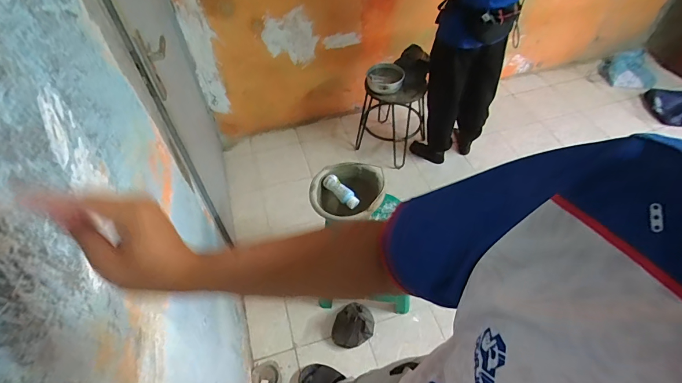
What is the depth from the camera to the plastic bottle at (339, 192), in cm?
126.0
